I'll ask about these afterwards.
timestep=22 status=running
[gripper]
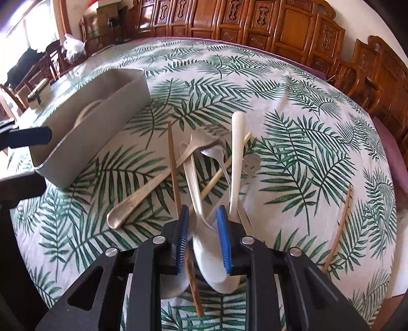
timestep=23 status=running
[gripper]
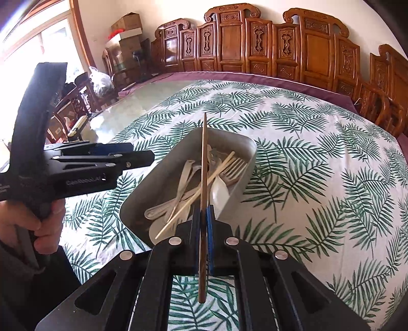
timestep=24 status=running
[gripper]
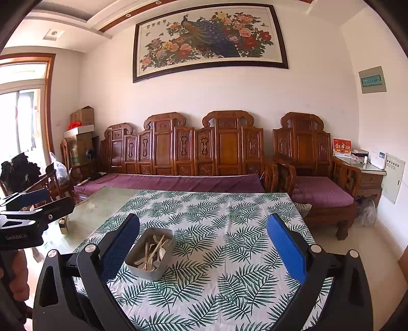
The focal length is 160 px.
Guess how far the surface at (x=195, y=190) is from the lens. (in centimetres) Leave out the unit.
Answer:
124.2
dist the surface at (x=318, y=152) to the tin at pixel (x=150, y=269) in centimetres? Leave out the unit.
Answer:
170.7
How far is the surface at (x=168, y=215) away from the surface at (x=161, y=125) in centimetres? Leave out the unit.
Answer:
121.0
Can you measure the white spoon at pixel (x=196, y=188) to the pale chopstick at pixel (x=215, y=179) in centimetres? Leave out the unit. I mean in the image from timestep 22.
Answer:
2.3
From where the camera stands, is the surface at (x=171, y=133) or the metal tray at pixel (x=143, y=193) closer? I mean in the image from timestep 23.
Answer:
metal tray at pixel (x=143, y=193)
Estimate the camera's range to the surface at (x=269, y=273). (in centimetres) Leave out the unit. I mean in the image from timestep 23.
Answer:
6.2
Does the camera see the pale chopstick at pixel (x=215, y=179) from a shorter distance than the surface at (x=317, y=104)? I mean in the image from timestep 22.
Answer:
yes
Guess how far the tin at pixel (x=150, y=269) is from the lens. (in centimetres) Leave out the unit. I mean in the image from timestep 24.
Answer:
39.2
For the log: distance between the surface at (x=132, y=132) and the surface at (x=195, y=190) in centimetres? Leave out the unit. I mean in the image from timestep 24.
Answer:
116.1
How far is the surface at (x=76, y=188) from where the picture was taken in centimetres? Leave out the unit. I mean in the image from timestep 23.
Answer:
8.1
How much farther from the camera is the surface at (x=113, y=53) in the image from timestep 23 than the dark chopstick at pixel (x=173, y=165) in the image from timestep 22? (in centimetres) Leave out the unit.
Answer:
106.8
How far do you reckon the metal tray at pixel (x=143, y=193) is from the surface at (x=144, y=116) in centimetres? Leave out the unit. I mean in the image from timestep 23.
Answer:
36.1
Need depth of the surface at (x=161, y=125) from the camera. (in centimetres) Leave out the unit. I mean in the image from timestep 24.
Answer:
165.2
